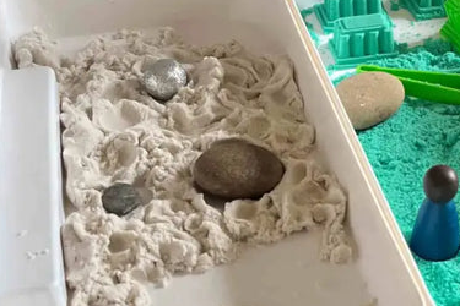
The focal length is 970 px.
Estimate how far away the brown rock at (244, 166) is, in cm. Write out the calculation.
Edges: (191, 170), (285, 169)
True size ≈ 6.3 cm
Size in pixels = √((285 − 191)² + (170 − 169)²) = 94 px
Distance from the camera = focal length × true size / size in pixels = 970 × 6.3 / 94 = 65.0 cm
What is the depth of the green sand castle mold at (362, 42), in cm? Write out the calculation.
Edges: (328, 41), (395, 41)
True size ≈ 5.6 cm
Size in pixels = 395 − 328 = 67 px
Distance from the camera = focal length × true size / size in pixels = 970 × 5.6 / 67 = 81.1 cm
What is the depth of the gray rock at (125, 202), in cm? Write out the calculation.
Edges: (101, 199), (144, 199)
True size ≈ 2.8 cm
Size in pixels = 144 − 101 = 43 px
Distance from the camera = focal length × true size / size in pixels = 970 × 2.8 / 43 = 63.2 cm
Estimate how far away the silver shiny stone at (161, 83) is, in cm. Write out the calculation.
Edges: (141, 80), (187, 80)
True size ≈ 3.6 cm
Size in pixels = 187 − 141 = 46 px
Distance from the camera = focal length × true size / size in pixels = 970 × 3.6 / 46 = 75.9 cm
